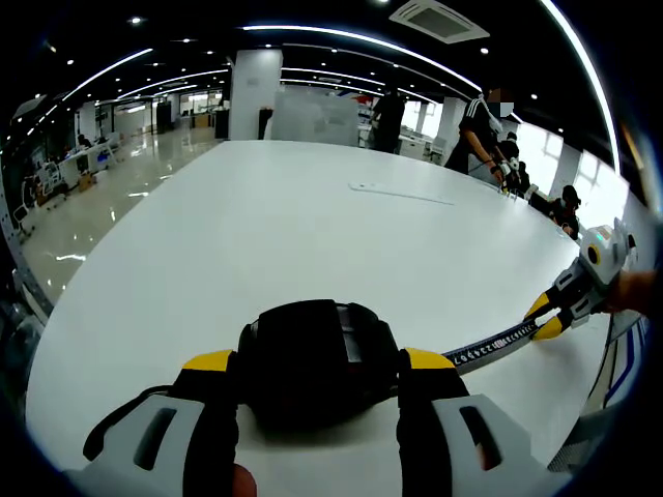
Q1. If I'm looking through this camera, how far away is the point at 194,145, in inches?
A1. 137.7 inches

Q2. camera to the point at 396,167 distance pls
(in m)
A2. 0.760 meters

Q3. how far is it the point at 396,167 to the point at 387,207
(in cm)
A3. 44.0 centimeters

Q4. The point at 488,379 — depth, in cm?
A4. 14.1 centimeters

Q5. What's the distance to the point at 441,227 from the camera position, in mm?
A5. 388 millimeters

